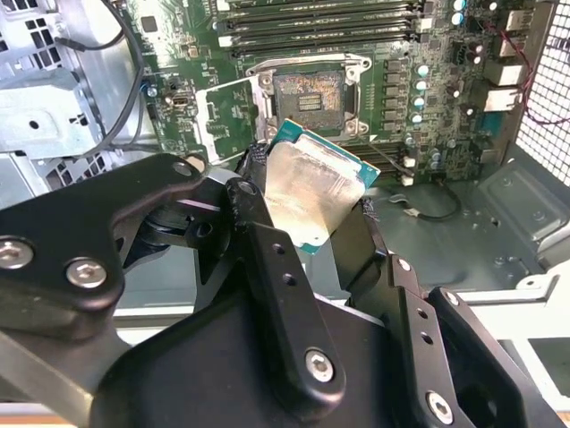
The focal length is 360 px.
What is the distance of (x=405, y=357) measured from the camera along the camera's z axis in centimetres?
7.6

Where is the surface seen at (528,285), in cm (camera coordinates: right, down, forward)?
(15.6, 4.5, 22.6)

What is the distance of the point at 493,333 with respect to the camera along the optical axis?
9.63 inches

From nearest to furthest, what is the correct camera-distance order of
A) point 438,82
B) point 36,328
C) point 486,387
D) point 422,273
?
1. point 36,328
2. point 486,387
3. point 422,273
4. point 438,82

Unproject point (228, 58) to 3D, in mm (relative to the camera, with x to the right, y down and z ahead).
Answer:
(-44, -120, 272)

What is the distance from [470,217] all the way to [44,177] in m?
0.345

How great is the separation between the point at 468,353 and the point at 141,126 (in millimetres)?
327

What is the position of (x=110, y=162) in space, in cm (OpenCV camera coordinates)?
(-17.8, -5.3, 36.0)

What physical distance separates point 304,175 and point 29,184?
0.236m

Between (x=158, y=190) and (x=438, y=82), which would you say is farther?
(x=438, y=82)

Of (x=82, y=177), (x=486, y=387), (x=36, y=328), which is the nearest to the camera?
(x=36, y=328)

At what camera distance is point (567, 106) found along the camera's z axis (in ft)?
0.743

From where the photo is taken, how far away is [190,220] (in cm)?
10.4

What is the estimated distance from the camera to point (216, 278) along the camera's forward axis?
0.318ft

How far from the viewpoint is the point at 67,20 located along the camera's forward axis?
28.3 cm

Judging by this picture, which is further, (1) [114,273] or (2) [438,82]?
(2) [438,82]

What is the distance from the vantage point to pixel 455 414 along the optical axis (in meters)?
0.067

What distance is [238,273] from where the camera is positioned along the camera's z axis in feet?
0.294

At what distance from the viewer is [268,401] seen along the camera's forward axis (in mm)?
59

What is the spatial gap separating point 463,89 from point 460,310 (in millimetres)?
251

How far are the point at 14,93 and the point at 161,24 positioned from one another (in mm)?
115

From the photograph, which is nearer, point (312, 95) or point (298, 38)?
point (298, 38)

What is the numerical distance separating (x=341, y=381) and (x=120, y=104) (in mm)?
332
